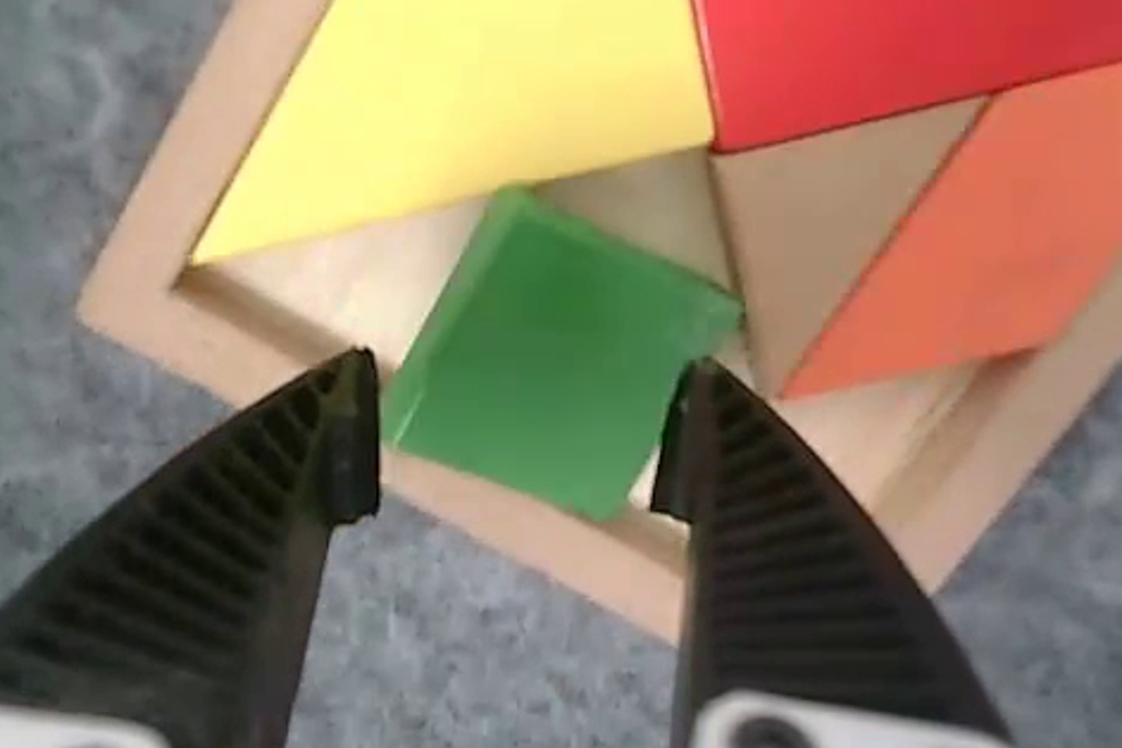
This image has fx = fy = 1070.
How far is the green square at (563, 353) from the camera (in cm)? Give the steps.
Physical size: about 3.7 cm
Opposite edges: (493, 480), (625, 243)
Size in the image = sqrt((625 - 493)^2 + (480 - 243)^2) = 271 px
Depth = focal length * physical size / size in the image = 1070 * 3.7 / 271 = 14.6 cm
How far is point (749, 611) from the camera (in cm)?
8.8
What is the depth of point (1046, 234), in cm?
13.8
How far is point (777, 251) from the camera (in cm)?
14.0
